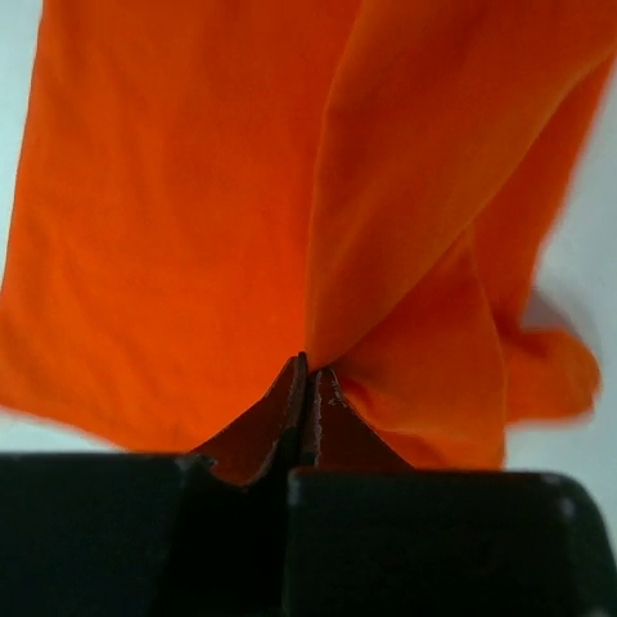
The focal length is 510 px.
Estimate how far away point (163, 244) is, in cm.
22.8
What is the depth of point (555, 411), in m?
0.239
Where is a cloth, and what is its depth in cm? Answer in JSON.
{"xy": [259, 183], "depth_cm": 21.4}
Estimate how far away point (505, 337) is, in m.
0.228
